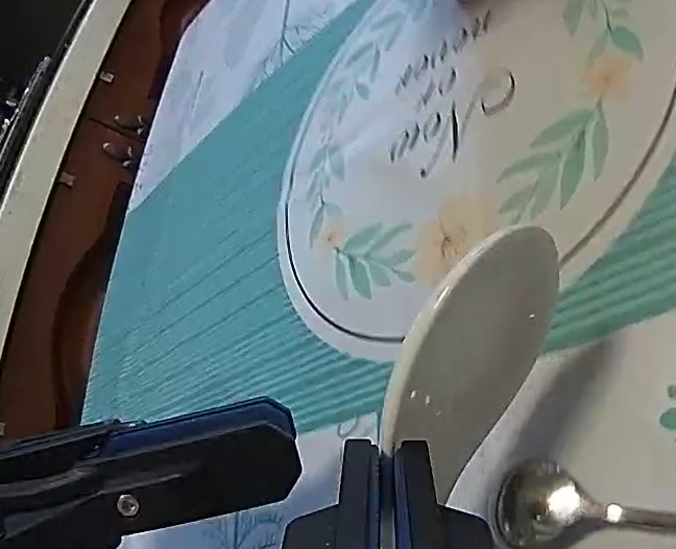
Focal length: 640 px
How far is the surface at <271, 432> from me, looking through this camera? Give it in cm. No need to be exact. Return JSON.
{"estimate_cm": 15}
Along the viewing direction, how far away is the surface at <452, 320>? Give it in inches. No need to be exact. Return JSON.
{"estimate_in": 5}
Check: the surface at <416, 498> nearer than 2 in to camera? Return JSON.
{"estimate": false}
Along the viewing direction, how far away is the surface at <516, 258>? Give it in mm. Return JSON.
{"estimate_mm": 136}
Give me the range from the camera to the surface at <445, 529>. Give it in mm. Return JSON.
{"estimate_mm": 92}
